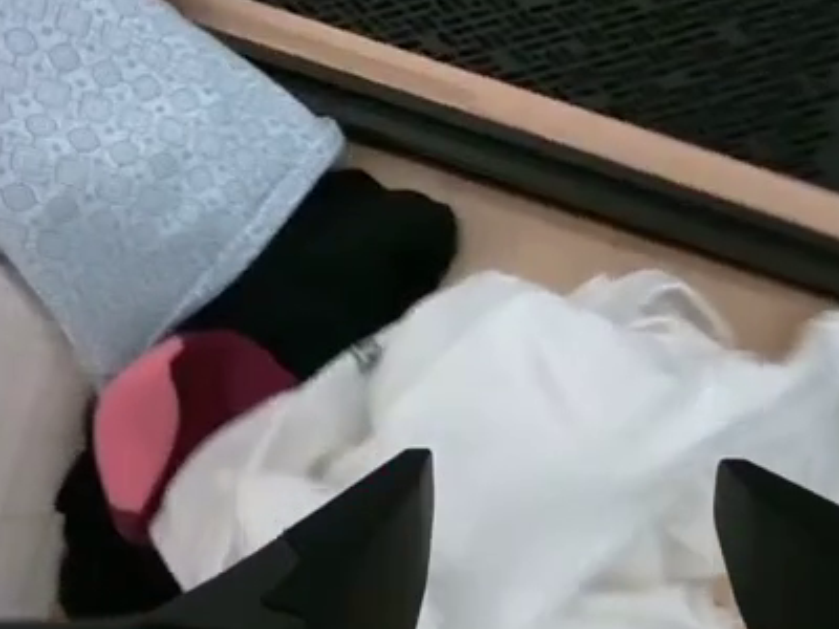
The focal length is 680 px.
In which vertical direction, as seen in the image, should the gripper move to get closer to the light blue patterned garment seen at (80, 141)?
up
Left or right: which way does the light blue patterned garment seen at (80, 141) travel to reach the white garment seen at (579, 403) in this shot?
right
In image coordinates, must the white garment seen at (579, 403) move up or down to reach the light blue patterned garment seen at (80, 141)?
up
